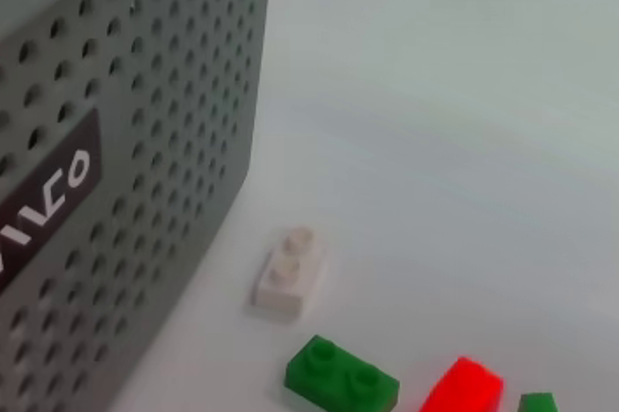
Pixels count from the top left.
- How long do you think the white block is in inches?
- Around 1.3 inches
- Teleop here, how wide is the white block so I can set the jaws in inches?
- Around 0.7 inches
- What's the depth of the white block in this frame in inches?
- Around 13.8 inches
